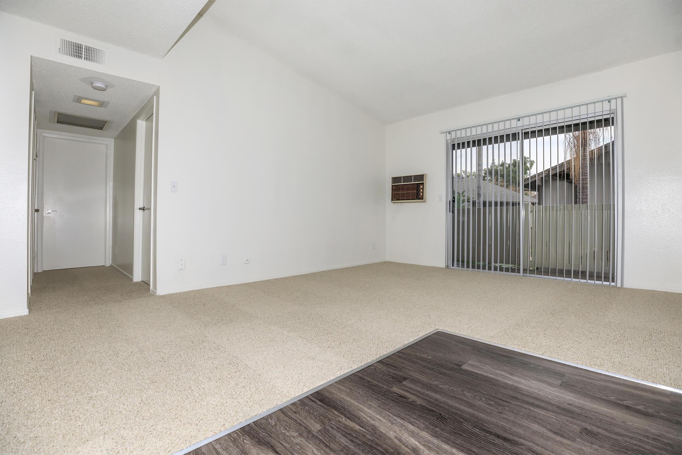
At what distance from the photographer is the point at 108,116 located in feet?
14.3

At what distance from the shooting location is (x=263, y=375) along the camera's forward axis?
167 cm

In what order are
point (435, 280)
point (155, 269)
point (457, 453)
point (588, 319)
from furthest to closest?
point (435, 280) → point (155, 269) → point (588, 319) → point (457, 453)

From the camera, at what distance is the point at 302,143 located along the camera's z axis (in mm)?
4941

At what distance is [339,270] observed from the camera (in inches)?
212

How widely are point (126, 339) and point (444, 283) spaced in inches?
135

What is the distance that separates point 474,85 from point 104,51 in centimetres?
446

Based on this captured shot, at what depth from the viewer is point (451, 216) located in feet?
18.3

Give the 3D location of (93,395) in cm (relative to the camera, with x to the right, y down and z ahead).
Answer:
(-109, 74, 147)

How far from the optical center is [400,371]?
1721mm

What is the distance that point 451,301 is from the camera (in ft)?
10.7

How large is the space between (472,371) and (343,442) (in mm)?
874

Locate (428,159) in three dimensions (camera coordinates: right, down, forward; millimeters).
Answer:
(1545, -1197, 5887)

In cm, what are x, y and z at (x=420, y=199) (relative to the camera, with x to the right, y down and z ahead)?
(139, -49, 581)

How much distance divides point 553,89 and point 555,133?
0.61m

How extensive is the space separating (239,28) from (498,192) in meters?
4.21

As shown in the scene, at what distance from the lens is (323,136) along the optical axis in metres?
5.30

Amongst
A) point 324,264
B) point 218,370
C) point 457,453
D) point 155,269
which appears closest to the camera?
point 457,453

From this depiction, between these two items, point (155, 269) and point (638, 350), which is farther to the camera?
point (155, 269)

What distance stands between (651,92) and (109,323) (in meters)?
5.99

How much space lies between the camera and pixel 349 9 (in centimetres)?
341

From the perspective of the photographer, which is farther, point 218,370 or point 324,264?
point 324,264

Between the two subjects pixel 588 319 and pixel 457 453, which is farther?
pixel 588 319
